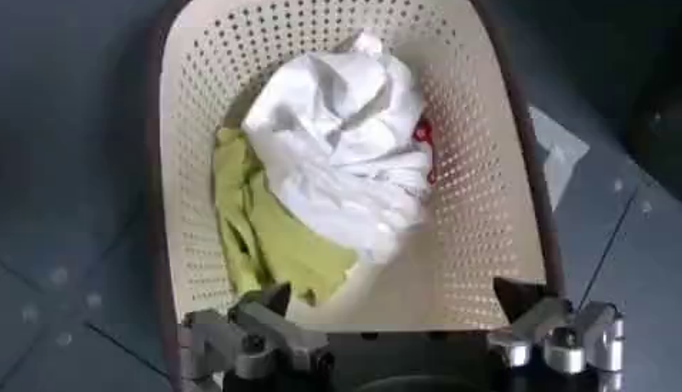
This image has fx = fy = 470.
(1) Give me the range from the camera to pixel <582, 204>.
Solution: It's about 593 millimeters away.
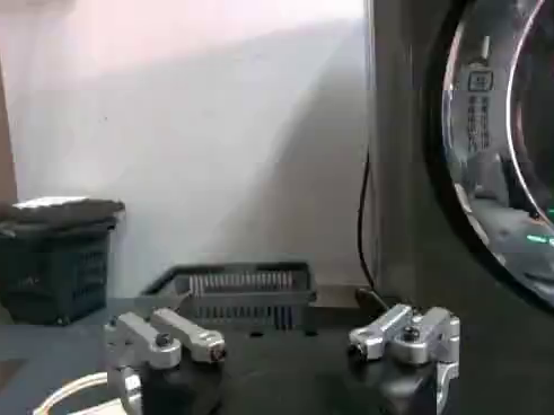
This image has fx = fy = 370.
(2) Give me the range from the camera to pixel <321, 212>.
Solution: It's about 1328 millimeters away.
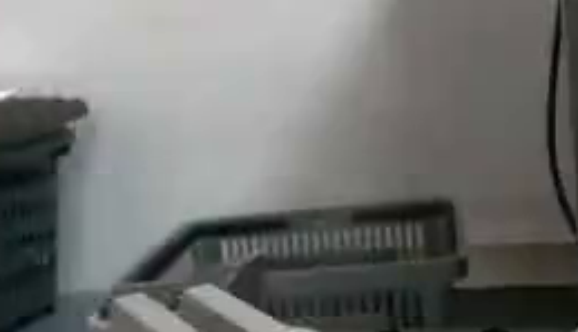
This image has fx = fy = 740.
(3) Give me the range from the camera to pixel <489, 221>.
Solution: It's about 1342 millimeters away.
